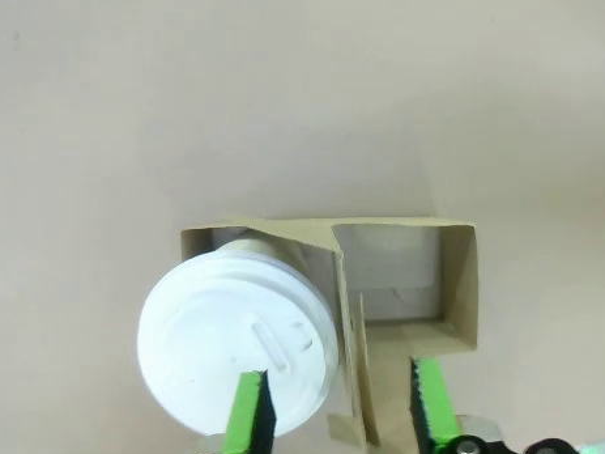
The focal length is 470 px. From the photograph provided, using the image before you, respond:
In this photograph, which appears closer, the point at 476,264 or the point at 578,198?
the point at 476,264

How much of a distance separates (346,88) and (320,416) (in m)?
0.270

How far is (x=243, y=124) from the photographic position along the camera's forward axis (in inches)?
14.35

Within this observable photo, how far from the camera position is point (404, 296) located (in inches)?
14.64

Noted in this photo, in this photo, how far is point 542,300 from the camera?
1.223 feet

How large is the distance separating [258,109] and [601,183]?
307 mm

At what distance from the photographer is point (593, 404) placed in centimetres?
37.8

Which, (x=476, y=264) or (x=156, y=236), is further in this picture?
(x=156, y=236)

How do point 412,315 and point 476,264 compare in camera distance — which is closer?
point 476,264

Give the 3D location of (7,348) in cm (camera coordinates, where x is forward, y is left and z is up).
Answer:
(37.3, 27.8, -10.6)

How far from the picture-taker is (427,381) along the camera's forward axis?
0.131 m

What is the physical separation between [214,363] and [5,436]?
35.9 cm

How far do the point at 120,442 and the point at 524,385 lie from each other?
37.1cm

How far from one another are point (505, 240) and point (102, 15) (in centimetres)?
39.3

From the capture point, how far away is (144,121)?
36.4cm

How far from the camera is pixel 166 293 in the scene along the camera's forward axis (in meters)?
0.186

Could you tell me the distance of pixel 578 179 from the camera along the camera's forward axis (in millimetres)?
368

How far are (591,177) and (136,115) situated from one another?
393 millimetres

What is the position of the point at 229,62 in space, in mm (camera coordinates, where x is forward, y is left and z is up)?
(362, 59, 132)

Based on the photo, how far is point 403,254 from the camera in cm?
37.0

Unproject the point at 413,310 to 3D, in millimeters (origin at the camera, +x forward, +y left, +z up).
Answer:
(372, -90, -67)
